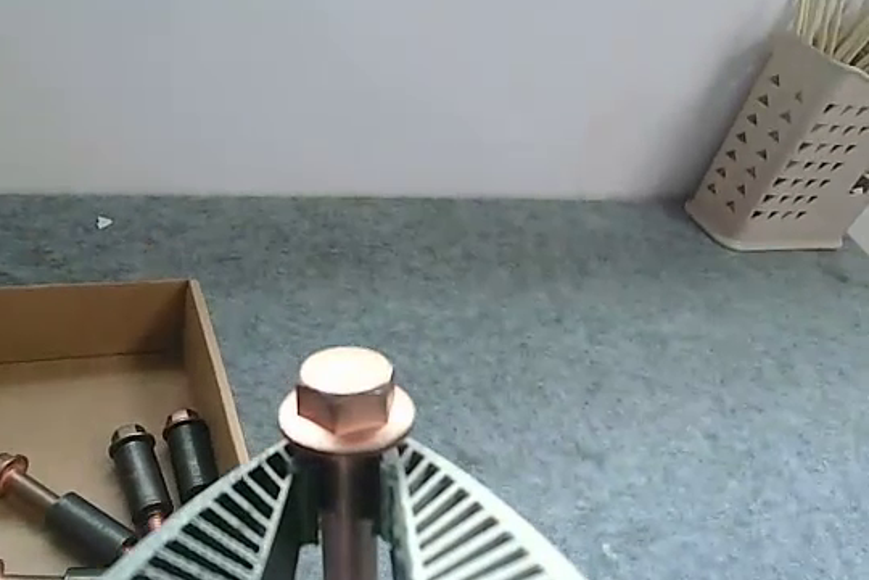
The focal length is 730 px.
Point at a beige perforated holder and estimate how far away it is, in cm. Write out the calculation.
Location: (787, 134)
Edge pixels: (752, 249), (853, 68)
Span in pixels = √((853 - 752)² + (249 - 68)²) = 207 px
True span ≈ 15.6 cm
Depth = focal length · true span / span in pixels = 730 · 15.6 / 207 = 55.0 cm
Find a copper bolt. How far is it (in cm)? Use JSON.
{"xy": [345, 426], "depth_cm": 11.4}
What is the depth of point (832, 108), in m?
0.515
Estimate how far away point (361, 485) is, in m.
0.116
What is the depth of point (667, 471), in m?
0.408
